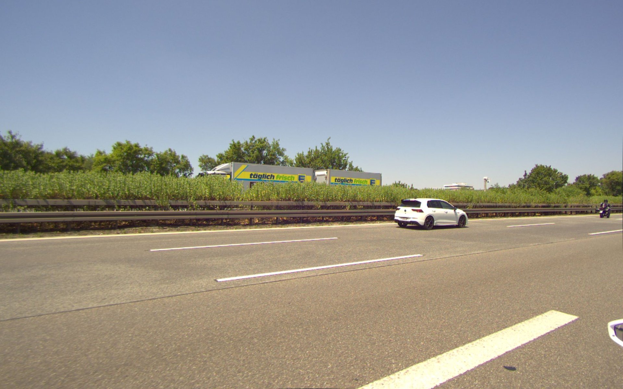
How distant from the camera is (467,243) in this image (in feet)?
33.3

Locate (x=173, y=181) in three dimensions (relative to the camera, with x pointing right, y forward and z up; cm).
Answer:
(-573, 1299, 59)

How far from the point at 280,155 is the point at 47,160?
23667 millimetres

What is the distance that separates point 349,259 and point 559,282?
3.89 m

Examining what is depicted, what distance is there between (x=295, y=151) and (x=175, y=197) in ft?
106

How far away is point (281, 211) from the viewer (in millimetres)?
15248

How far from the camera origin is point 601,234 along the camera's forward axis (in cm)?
1342

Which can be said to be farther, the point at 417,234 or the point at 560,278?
the point at 417,234

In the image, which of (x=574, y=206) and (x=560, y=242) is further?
(x=574, y=206)

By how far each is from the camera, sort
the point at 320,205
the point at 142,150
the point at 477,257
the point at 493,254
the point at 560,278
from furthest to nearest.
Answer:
1. the point at 142,150
2. the point at 320,205
3. the point at 493,254
4. the point at 477,257
5. the point at 560,278

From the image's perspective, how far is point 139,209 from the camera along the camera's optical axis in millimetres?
11891

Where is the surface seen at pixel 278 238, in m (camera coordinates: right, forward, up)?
(-1.14, 10.21, -1.28)

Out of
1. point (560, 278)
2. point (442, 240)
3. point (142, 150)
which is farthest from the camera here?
point (142, 150)

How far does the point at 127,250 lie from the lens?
7.77m

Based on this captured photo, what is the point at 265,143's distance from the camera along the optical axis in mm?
38078

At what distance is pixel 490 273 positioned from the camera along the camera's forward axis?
6281mm

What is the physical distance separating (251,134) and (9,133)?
21645mm

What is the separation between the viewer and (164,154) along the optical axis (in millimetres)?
32520

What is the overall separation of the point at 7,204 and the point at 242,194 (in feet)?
25.9

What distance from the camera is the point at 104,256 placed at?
276 inches

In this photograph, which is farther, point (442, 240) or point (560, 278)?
point (442, 240)

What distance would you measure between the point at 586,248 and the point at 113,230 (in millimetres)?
15302

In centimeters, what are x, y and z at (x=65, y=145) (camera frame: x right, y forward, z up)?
(-2288, 2939, 458)
